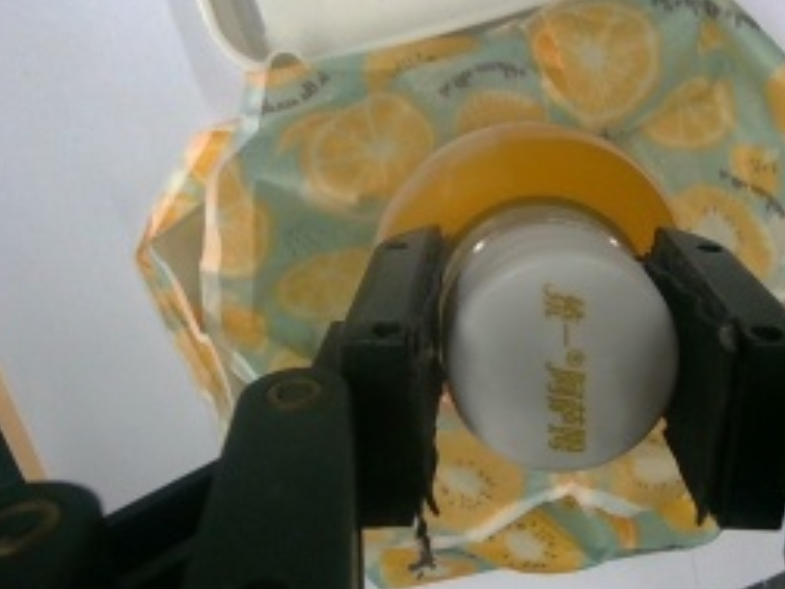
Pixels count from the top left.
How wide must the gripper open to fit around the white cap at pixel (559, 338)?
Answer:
Somewhere near 3.0 centimetres.
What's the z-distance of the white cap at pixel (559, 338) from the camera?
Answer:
8.9 centimetres or so.
